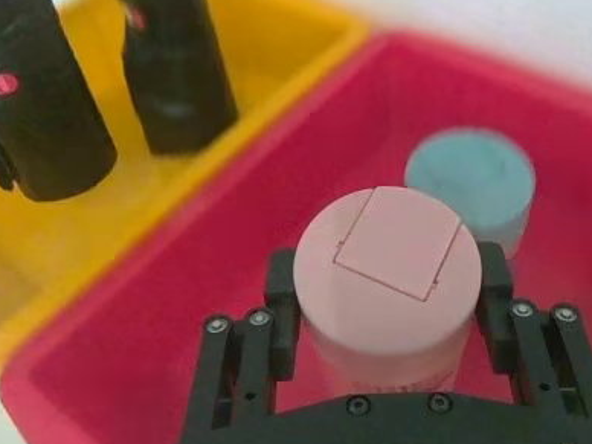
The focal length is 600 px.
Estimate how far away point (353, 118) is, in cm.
31.7
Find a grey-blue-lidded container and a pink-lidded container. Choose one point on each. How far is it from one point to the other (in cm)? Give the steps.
Grey-blue-lidded container: pixel (472, 168), depth: about 23.3 cm
Pink-lidded container: pixel (386, 260), depth: about 14.4 cm
Difference in the image plane: about 4.1 cm
Depth difference = 23.3 - 14.4 = 8.9 cm
Total distance = sqrt(difference in the image plane^2 + depth difference^2) = sqrt(4.1^2 + 8.9^2) = 9.8 cm
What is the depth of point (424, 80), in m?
0.322
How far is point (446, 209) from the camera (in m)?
0.152
